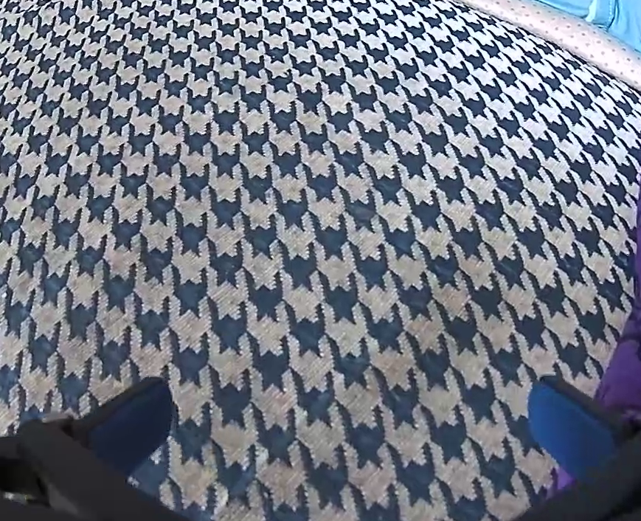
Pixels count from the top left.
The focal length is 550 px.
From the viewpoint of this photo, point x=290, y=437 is 7.9 inches away.
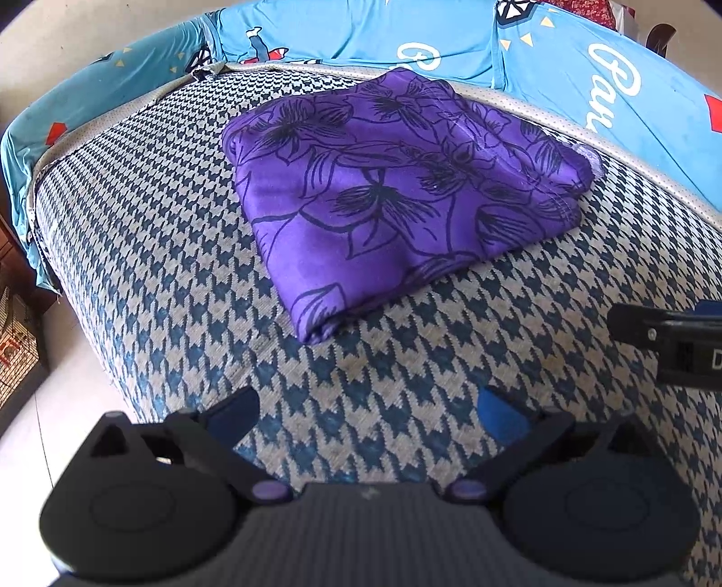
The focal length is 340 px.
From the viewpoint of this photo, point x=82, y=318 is 9.7 inches away.
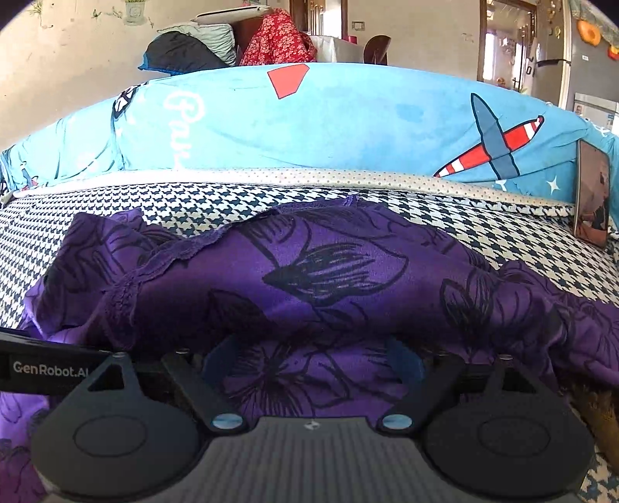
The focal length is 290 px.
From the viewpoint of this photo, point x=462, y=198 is 13.1 inches away.
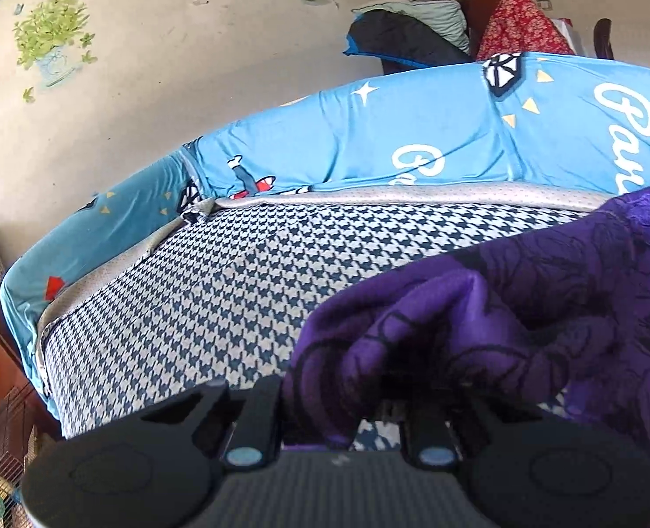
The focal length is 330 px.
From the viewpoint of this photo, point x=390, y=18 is 42.5 inches away.
